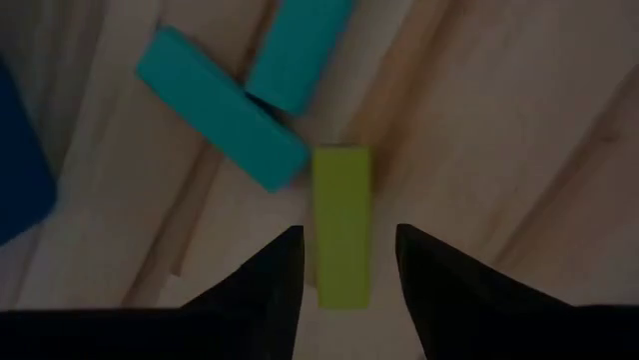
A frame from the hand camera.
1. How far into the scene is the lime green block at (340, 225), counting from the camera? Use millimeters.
136 mm
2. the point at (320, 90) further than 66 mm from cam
yes
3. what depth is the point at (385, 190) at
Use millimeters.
146 mm
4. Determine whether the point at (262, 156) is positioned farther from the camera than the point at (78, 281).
no
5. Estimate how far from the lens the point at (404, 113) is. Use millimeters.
137 mm
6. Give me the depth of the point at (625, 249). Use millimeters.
147 mm
